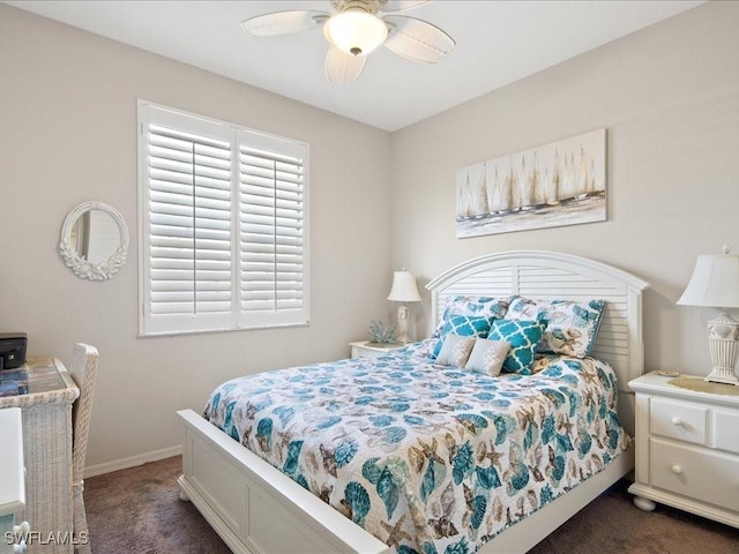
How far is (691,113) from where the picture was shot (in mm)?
2551

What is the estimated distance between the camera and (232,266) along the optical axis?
3363 mm

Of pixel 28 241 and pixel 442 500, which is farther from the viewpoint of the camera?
pixel 28 241

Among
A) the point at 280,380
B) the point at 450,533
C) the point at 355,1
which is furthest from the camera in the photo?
the point at 280,380

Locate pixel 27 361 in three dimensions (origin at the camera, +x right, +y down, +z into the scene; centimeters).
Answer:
(-188, 47, 236)

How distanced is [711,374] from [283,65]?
3.35 meters

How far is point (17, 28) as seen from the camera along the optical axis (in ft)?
8.32

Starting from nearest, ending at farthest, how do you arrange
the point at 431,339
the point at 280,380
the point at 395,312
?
the point at 280,380
the point at 431,339
the point at 395,312

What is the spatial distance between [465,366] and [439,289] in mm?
1306

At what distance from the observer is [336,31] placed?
196 cm

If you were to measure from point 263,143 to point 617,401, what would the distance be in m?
3.19

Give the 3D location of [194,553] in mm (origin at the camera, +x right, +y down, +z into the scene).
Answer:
(-794, 1256, 1950)

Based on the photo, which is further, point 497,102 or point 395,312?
point 395,312

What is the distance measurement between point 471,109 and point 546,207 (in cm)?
117

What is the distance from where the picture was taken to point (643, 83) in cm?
274

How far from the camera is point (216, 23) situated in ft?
8.74

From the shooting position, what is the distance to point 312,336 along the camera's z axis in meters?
3.87

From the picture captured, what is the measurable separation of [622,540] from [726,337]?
3.84 ft

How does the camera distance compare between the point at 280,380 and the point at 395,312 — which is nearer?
the point at 280,380

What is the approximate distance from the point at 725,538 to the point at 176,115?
407 centimetres

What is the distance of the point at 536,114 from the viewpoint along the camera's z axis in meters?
3.30

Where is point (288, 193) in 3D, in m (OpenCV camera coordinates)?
(-0.70, -0.72, 3.70)

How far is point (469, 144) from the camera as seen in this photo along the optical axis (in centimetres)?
378
